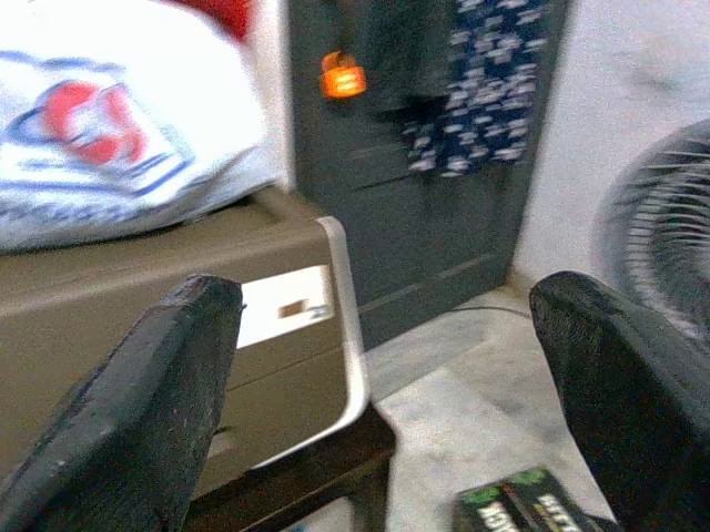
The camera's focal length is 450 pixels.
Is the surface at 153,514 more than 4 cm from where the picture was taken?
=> yes
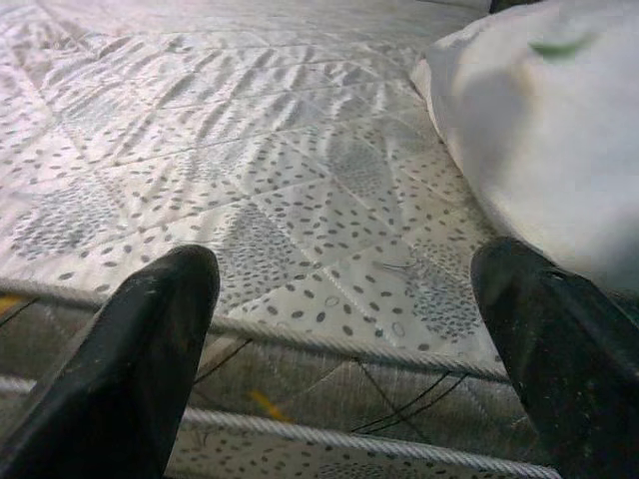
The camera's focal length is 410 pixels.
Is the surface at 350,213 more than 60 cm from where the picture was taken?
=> no
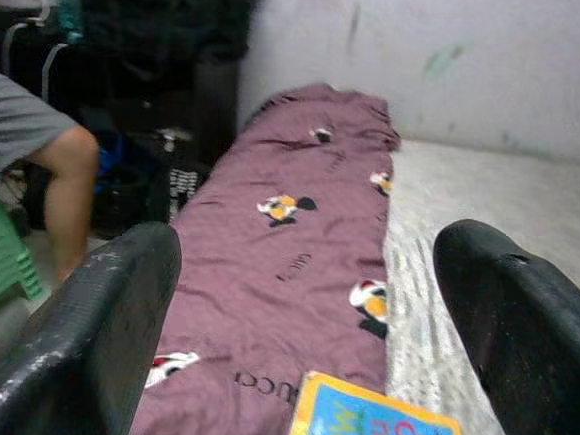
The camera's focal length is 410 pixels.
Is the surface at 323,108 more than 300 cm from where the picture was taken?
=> no
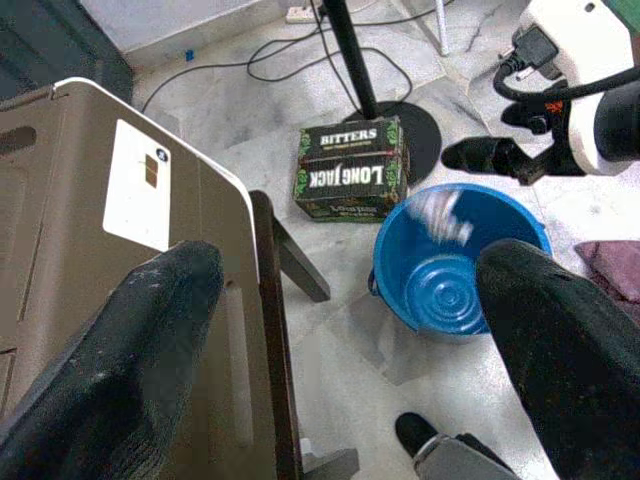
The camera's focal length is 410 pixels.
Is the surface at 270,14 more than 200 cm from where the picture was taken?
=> no
